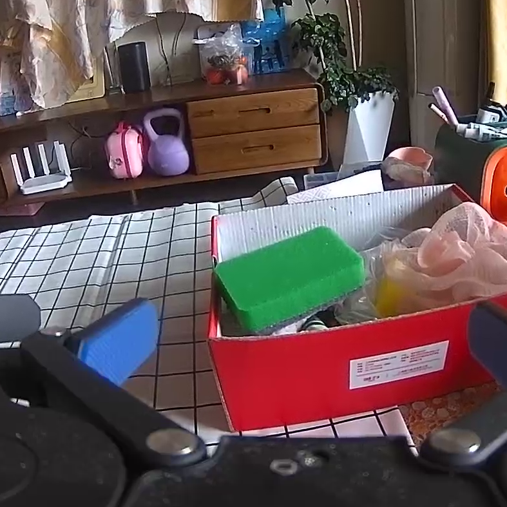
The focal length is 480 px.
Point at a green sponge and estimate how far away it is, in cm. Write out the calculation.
Location: (273, 286)
Edges: (228, 304), (359, 255)
Span in pixels = √((359 − 228)² + (304 − 255)²) = 140 px
Real span ≈ 10.7 cm
Depth = focal length × real span / span in pixels = 480 × 10.7 / 140 = 36.7 cm
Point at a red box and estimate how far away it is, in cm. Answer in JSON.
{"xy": [309, 376], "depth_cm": 32.9}
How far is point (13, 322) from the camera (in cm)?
14.9
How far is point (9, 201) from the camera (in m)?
1.687
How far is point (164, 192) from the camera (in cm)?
196.6
